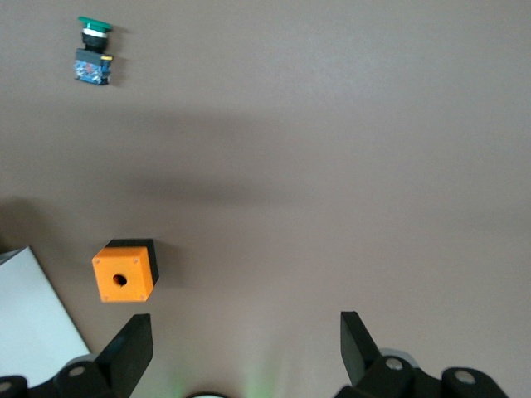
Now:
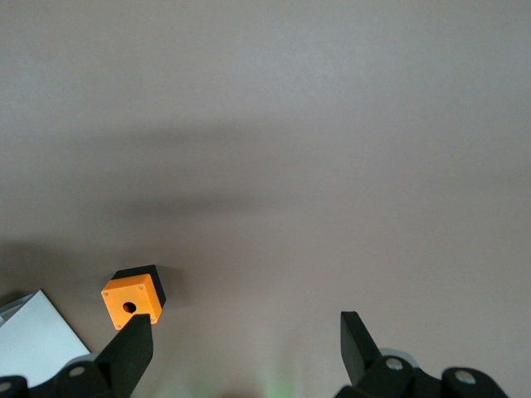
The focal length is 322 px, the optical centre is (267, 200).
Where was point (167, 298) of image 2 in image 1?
[160, 276]
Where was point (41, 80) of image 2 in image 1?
[59, 22]
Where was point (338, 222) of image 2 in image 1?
[353, 224]
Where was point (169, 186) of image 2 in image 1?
[181, 158]
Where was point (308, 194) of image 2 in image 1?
[326, 189]
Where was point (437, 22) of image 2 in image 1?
[497, 24]
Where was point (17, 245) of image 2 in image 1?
[9, 197]
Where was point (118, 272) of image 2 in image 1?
[113, 240]
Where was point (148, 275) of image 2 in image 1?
[145, 249]
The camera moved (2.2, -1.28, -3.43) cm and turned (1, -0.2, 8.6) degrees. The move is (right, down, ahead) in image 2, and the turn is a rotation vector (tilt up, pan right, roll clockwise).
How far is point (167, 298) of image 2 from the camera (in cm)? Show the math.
Same point in image 1: (160, 276)
Lens distortion: small
With the camera's turn undone = (160, 276) rotated by (-1, 0.2, -8.6) degrees = (174, 297)
Disparity in x = 174 − 167 = 7 px, too small to triangulate
Estimated depth ≈ 59.0 cm
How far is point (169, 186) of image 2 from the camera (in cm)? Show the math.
Same point in image 1: (181, 158)
Lens distortion: small
With the camera's turn undone = (181, 158) rotated by (-1, 0.2, -8.6) degrees = (177, 177)
Disparity in y = 177 − 186 = -9 px, too small to triangulate
Estimated depth ≈ 52.4 cm
